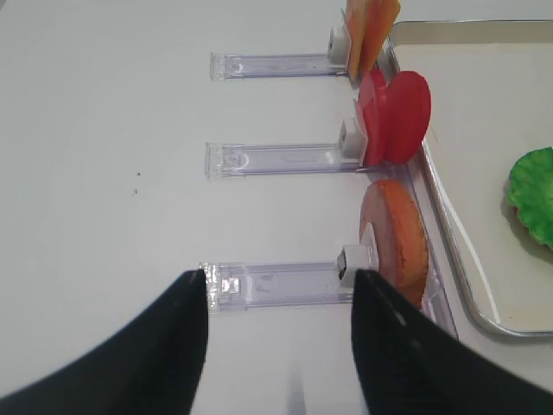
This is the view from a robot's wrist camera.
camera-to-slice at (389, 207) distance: 26 cm
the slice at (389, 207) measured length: 8 cm
